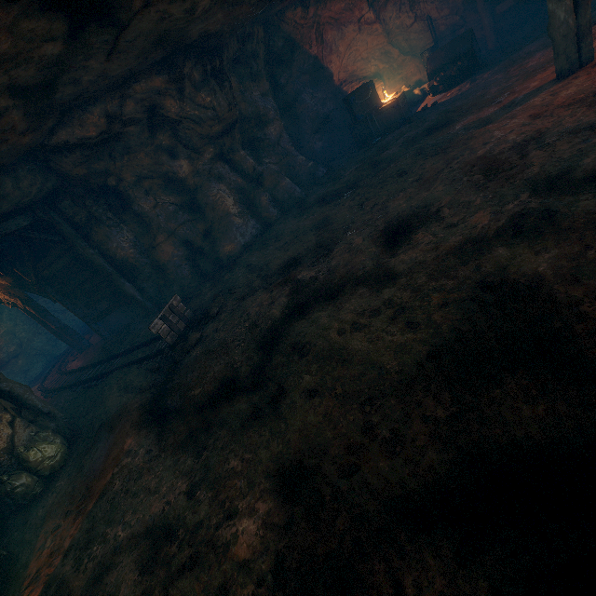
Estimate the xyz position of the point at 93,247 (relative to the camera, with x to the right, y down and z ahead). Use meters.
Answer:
(-6.45, -1.60, 9.40)

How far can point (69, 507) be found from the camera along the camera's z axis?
427 cm

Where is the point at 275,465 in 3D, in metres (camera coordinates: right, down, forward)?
(-0.22, 1.61, 2.88)

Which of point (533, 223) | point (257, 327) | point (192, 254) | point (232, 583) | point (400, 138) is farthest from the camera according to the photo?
point (192, 254)

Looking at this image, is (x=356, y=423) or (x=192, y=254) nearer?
(x=356, y=423)

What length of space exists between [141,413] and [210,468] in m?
2.44

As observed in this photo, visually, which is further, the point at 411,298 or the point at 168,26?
the point at 168,26

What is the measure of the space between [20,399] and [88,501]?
3.66m

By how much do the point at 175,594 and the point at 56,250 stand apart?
1022cm

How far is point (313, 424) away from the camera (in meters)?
2.96

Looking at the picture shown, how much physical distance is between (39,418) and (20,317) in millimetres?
12172

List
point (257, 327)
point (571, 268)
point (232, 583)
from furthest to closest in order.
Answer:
point (257, 327) → point (571, 268) → point (232, 583)

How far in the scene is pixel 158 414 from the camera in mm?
4848

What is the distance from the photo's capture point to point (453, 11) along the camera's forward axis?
1175 centimetres

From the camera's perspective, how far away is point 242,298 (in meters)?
6.33

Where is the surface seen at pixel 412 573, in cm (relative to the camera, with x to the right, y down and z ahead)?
(68, 164, 178)

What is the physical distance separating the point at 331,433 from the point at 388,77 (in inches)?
631

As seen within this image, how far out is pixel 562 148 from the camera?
4016 millimetres

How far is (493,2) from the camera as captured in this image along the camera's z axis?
1126 centimetres

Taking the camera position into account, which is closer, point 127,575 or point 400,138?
point 127,575

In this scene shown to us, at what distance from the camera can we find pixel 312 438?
9.30ft

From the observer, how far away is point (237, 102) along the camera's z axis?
8.91 m

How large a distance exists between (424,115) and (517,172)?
726 centimetres
